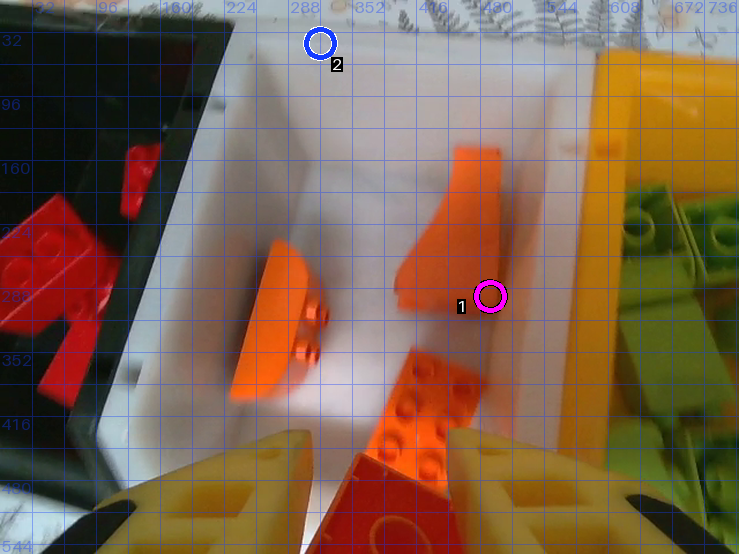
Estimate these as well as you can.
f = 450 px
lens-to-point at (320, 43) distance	15 cm
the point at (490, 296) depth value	17 cm
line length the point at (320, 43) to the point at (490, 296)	11 cm
